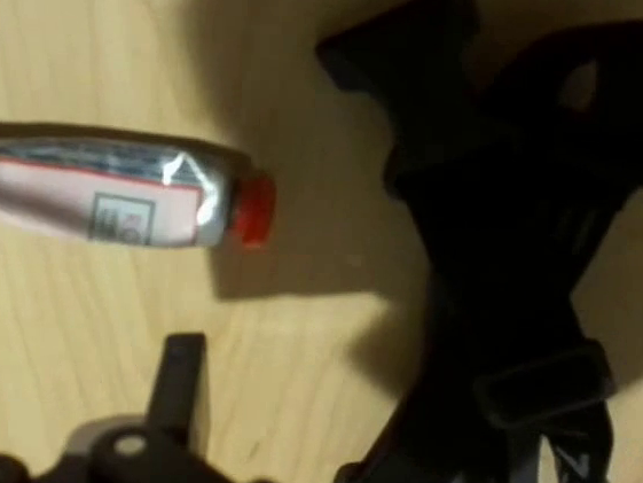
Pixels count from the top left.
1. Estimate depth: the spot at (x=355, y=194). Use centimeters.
21.0cm
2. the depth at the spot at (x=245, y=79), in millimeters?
187mm
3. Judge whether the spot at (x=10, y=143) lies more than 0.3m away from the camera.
No
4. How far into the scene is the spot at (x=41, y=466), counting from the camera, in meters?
0.246m
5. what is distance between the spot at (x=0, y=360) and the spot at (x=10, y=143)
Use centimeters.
7.6cm
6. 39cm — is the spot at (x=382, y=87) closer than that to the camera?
Yes
